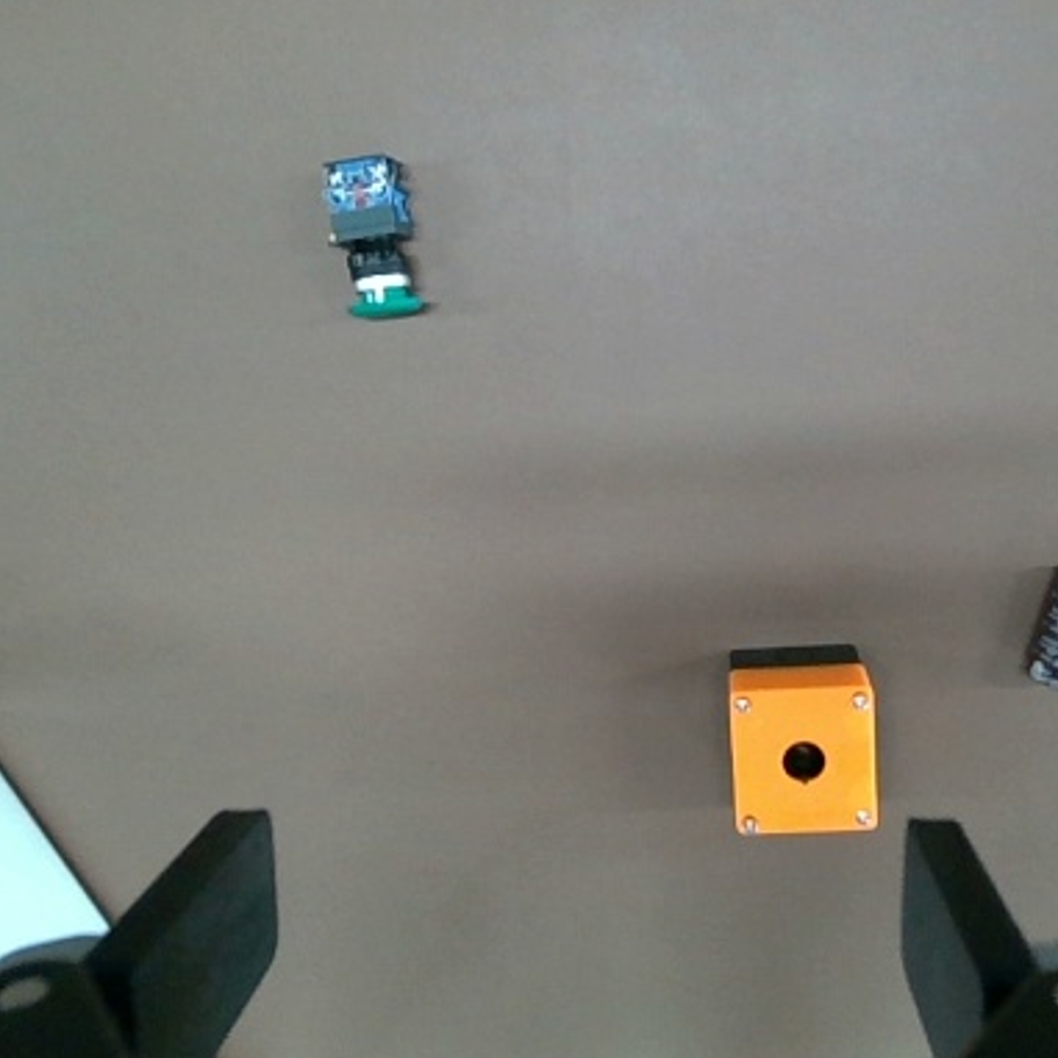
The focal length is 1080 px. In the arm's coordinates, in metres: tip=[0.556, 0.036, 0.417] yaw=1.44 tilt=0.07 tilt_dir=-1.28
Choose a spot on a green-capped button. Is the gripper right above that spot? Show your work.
Green-capped button: at (367, 245)
Where the gripper would land: (689, 452)
Error right in the image ≈ -0.162 m
Error up in the image ≈ 0.112 m
Image right, in the arm's axes = (cos(yaw), sin(yaw)) = (cos(1.44), sin(1.44)) = (0.130, 0.991)
Image up, in the arm's axes = (-sin(yaw), cos(yaw)) = (-0.991, 0.130)
Move = error right * image right + error up * image up = -0.162 * (0.130, 0.991) + 0.112 * (-0.991, 0.130) = (-0.132, -0.146) m
Goal = tip + move = (0.556, 0.036) + (-0.132, -0.146) = (0.424, -0.110) m
Distance to move = sqrt((-0.132)^2 + (-0.146)^2) = 0.197 m
Lined up (within 0.02 m)? 0.197 >= 0.02, so no
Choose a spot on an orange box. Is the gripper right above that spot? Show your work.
Orange box: at (806, 745)
Where the gripper would land: (689, 452)
Error right in the image ≈ 0.061 m
Error up in the image ≈ -0.152 m
Image right, in the arm's axes = (cos(yaw), sin(yaw)) = (cos(1.44), sin(1.44)) = (0.130, 0.991)
Image up, in the arm's axes = (-sin(yaw), cos(yaw)) = (-0.991, 0.130)
Move = error right * image right + error up * image up = 0.061 * (0.130, 0.991) + (-0.152) * (-0.991, 0.130) = (0.159, 0.041) m
Goal = tip + move = (0.556, 0.036) + (0.159, 0.041) = (0.715, 0.077) m
Distance to move = sqrt(0.159^2 + 0.041^2) = 0.164 m
Lined up (within 0.02 m)? 0.164 >= 0.02, so no
